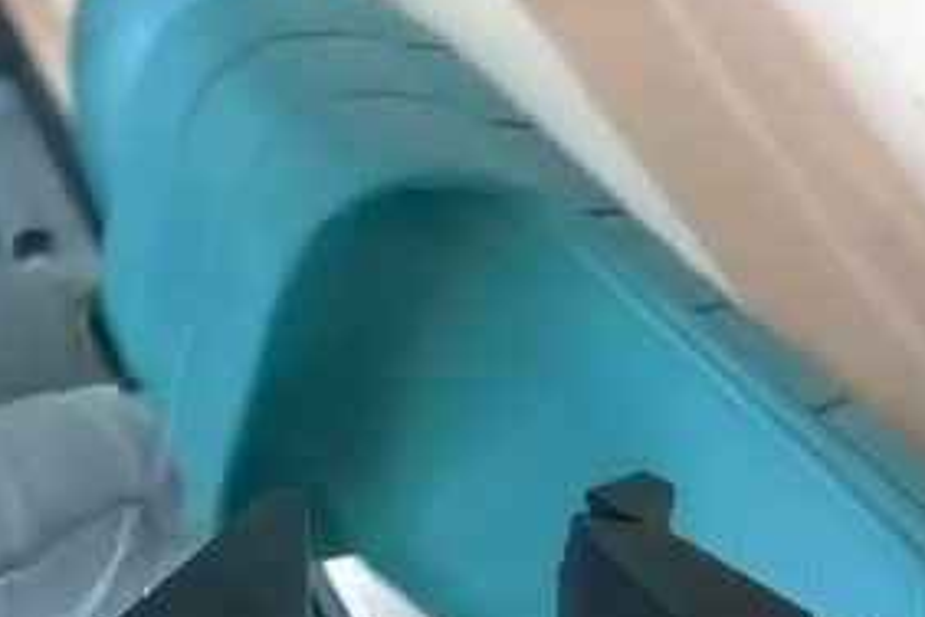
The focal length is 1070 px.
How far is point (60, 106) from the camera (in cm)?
33.4
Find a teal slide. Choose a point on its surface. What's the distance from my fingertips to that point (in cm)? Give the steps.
Where the fingertips would meet: pixel (435, 532), depth ~ 10.9 cm
Teal slide: pixel (428, 342), depth ~ 20.0 cm
Ahead = object depth - fingertip depth = 20.0 - 10.9 = 9.1 cm
Right of the fingertips ~ 0.7 cm
Down from the fingertips ~ -2.0 cm
Total distance = sqrt(ahead**2 + right**2 + down**2) = sqrt(9.1**2 + 0.7**2 + (-2.0)**2) = 9.3 cm
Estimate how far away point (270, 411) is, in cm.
19.5
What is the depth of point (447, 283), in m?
0.195
